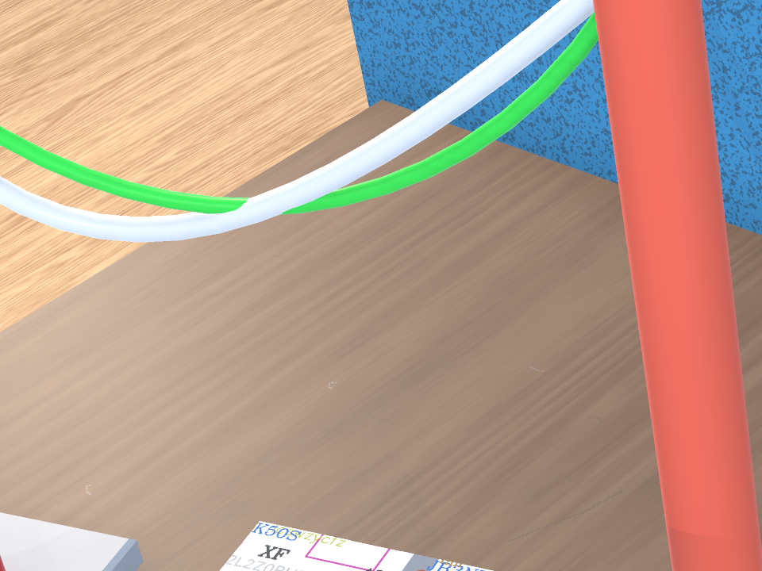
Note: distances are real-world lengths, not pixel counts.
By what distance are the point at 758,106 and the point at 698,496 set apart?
0.349 meters

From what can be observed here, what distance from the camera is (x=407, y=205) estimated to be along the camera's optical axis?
42.52 inches

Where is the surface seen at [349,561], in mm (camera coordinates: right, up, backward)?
(-8, -71, -576)

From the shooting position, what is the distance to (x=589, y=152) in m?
1.066

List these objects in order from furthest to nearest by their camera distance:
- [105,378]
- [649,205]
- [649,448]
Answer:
[105,378], [649,448], [649,205]

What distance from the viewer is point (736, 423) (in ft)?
2.104

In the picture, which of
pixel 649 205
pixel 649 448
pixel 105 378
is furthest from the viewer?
pixel 105 378

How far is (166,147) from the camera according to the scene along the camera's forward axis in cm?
302.4

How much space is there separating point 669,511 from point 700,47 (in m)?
0.154

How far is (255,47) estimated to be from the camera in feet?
10.590

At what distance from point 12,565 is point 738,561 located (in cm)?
32.7

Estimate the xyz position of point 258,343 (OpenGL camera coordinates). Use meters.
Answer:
(-0.055, -0.026, -1.002)

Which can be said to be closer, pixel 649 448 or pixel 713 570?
pixel 713 570

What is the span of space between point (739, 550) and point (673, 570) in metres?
0.025

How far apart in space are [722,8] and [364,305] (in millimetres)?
207

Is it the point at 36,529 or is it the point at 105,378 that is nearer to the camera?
the point at 36,529

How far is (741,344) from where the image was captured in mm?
937

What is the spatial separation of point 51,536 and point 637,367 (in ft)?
0.823

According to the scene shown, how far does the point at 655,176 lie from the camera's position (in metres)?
0.592

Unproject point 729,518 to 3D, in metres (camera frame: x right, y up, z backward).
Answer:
(0.102, -0.068, -0.656)

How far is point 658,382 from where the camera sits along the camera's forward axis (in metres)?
0.634

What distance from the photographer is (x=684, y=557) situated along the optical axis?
0.668 meters

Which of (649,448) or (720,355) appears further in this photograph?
(649,448)
